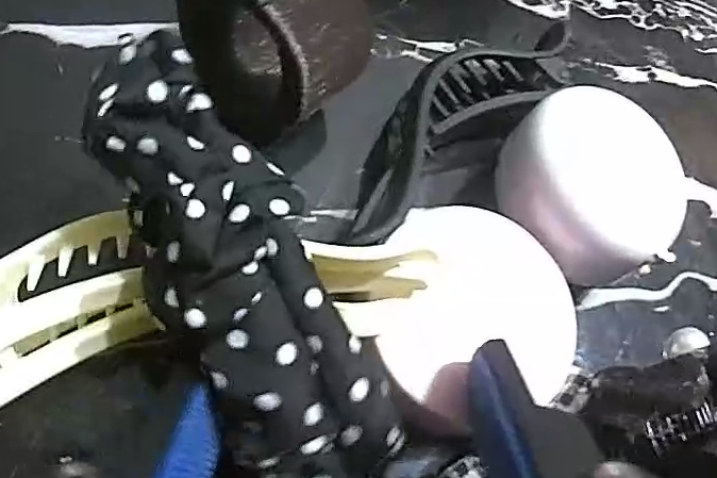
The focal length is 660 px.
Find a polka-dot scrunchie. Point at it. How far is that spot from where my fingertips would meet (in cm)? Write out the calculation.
Where the fingertips would meet: at (347, 349), depth ≈ 13.1 cm
Polka-dot scrunchie: at (307, 419), depth ≈ 10.3 cm
Forward = object depth - fingertip depth = 10.3 - 13.1 = -2.8 cm
Right of the fingertips ≈ -0.7 cm
Down from the fingertips ≈ 0.5 cm
Distance = √(forward² + right² + down²) = √((-2.8)² + (-0.7)² + 0.5²) = 2.9 cm
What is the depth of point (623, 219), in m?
0.144
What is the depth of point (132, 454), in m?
0.083
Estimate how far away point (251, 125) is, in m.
0.159
